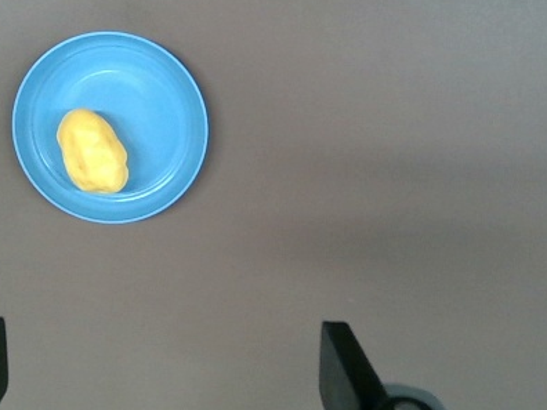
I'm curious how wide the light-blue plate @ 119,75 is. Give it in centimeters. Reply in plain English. The light-blue plate @ 119,75 measures 19.9 centimeters across.
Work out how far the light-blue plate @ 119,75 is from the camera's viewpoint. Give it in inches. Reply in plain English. Looking through the camera, the light-blue plate @ 119,75 is about 21.7 inches away.
